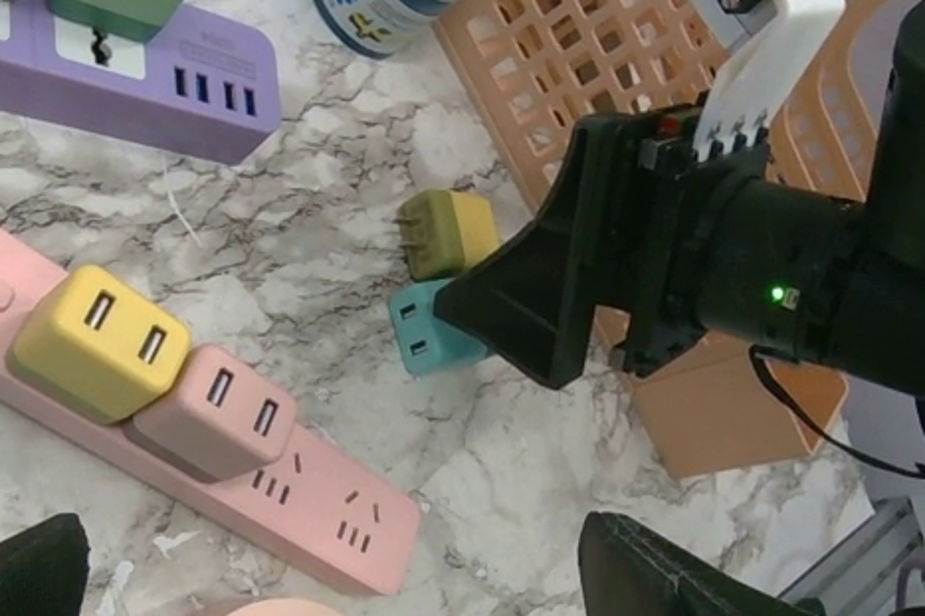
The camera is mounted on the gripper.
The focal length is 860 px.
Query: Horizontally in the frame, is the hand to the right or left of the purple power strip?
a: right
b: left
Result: a
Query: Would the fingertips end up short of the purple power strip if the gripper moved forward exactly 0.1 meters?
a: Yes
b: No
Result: a
